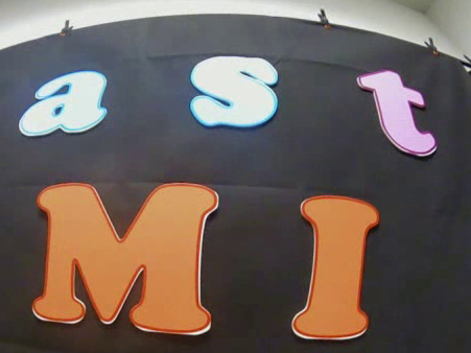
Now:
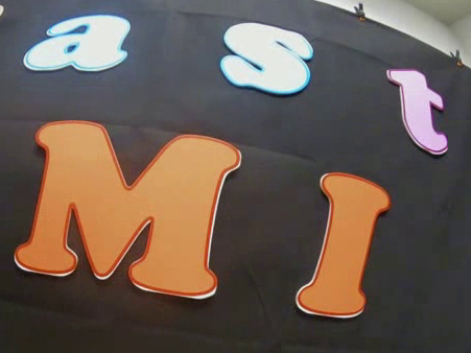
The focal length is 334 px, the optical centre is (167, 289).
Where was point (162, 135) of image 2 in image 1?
[145, 187]
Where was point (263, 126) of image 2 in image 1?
[238, 162]
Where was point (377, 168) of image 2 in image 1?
[361, 183]
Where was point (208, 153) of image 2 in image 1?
[187, 198]
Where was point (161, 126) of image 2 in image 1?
[143, 179]
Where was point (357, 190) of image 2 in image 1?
[342, 210]
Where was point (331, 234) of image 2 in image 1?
[319, 258]
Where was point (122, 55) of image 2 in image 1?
[102, 113]
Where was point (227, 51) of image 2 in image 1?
[195, 92]
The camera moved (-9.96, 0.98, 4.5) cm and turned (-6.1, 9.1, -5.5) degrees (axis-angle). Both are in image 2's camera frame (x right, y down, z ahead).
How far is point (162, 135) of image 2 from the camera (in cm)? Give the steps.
In image 1: (145, 187)
Lens distortion: too large to triangulate
Estimated depth ≈ 50.8 cm
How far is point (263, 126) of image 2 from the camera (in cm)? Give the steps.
In image 1: (238, 162)
Lens distortion: too large to triangulate
Estimated depth ≈ 50.4 cm
